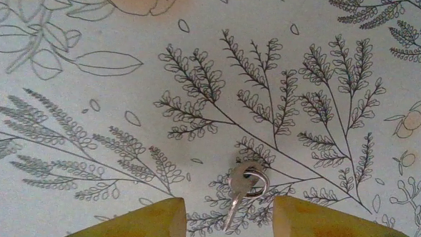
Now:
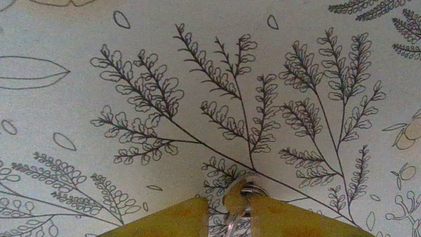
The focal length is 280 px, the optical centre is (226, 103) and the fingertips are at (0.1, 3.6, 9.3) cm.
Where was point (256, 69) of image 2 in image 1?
[281, 65]
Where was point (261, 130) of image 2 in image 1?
[283, 116]
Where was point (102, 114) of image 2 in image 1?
[162, 98]
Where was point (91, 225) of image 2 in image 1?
[145, 190]
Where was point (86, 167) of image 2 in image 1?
[146, 140]
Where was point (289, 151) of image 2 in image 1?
[306, 134]
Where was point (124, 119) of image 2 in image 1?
[179, 102]
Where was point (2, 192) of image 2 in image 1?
[82, 157]
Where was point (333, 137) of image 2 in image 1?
[342, 124]
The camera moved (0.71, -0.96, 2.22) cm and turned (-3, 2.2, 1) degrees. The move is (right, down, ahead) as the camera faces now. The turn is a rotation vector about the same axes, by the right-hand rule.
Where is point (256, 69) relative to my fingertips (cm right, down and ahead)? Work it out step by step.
Match in image 1: (281, 65)
Lens distortion: small
Without the rotation = (281, 65) rotated by (3, -2.2, -1) degrees = (270, 49)
Parallax in y = 49 − 69 = -20 px
Pixels from centre = 49 − 103 = -54 px
Depth = (focal length × move down − pixels from centre × move ahead) ÷ parallax = (280 × (-0.96) − (-54) × 2.22) ÷ (-20) = (-268.8 − (-119.88)) ÷ (-20) = -148.92 ÷ (-20) = 7.4 cm
Right of the camera = (x − centre x) × depth ÷ focal length = (256 − 226) × 7.4 ÷ 280 = 0.8 cm
Down from the camera = (y − centre y) × depth ÷ focal length = (69 − 103) × 7.4 ÷ 280 = -0.9 cm
Offset = (right, down, depth) − fingertips = (0.8, -0.9, 7.4) − (0.1, 3.6, 9.3) = (0.7, -4.5, -1.9) cm
Between the fingers? no
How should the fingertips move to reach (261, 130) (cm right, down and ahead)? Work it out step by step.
Match in image 1: (283, 116)
Lens distortion: small
Without the rotation = (283, 116) rotated by (3, -2.2, -1) degrees = (272, 100)
Parallax in y = 100 − 130 = -30 px
Pixels from centre = 100 − 103 = -3 px
Depth = (focal length × move down − pixels from centre × move ahead) ÷ parallax = (280 × (-0.96) − (-3) × 2.22) ÷ (-30) = (-268.8 − (-6.66)) ÷ (-30) = -262.14 ÷ (-30) = 8.7 cm
Right of the camera = (x − centre x) × depth ÷ focal length = (261 − 226) × 8.7 ÷ 280 = 1.1 cm
Down from the camera = (y − centre y) × depth ÷ focal length = (130 − 103) × 8.7 ÷ 280 = 0.8 cm
Offset = (right, down, depth) − fingertips = (1.1, 0.8, 8.7) − (0.1, 3.6, 9.3) = (1.0, -2.8, -0.6) cm
Between the fingers? no
